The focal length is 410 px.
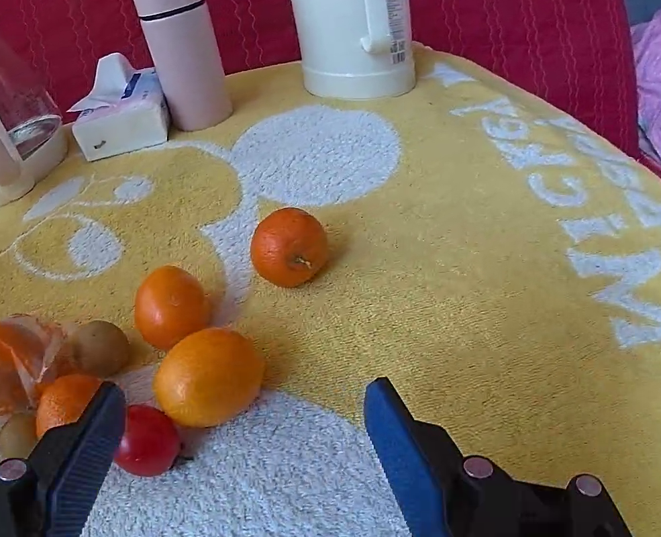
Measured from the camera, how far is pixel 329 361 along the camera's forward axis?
0.18m

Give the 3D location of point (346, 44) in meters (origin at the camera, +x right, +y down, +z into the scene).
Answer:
(0.025, -0.218, 0.363)

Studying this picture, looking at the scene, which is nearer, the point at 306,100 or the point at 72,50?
the point at 306,100

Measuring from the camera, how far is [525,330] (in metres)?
0.19

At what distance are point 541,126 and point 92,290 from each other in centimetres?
39.1

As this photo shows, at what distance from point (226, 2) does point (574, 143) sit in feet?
2.08

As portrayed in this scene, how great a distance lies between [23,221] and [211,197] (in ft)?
0.59

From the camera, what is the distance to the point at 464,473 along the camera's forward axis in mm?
76

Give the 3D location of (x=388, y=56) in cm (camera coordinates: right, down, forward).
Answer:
(6.6, -21.0, 37.4)

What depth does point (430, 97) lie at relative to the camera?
1.269ft

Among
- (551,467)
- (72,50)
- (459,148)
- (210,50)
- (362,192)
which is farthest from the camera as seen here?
(72,50)

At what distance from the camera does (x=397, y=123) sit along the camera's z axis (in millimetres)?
338

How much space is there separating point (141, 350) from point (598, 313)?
0.800 ft

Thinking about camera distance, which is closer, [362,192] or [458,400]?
[458,400]

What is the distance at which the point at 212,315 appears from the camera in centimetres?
20.8

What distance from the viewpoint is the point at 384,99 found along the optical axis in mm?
390

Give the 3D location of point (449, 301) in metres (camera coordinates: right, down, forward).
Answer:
(0.061, 0.016, 0.204)

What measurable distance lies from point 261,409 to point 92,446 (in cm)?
9.4

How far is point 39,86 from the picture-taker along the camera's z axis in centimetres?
33.8

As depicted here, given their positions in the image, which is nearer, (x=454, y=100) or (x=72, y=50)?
(x=454, y=100)

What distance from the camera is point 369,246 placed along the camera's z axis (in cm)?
23.6

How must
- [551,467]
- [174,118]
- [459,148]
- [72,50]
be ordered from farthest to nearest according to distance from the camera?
[72,50]
[174,118]
[459,148]
[551,467]

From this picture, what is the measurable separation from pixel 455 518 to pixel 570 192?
0.26 meters
